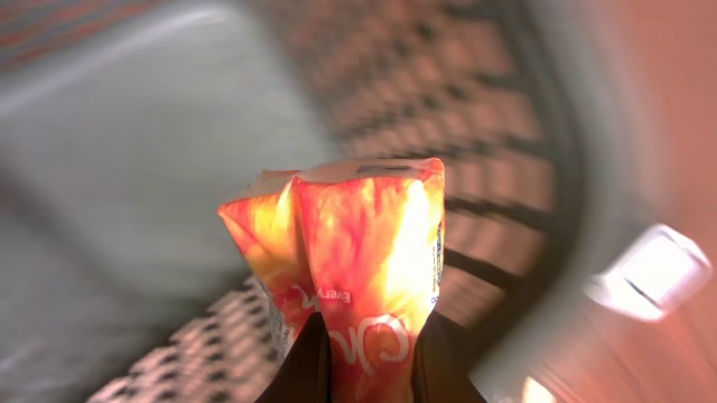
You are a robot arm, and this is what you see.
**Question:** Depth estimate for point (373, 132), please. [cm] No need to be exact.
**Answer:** 42 cm.

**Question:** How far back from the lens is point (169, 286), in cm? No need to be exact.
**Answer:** 35 cm.

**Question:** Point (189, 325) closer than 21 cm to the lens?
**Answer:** No.

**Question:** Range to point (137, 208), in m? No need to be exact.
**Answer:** 0.33 m.

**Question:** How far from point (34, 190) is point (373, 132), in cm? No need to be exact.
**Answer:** 32 cm.

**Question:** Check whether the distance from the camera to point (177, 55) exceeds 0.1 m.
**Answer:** Yes.

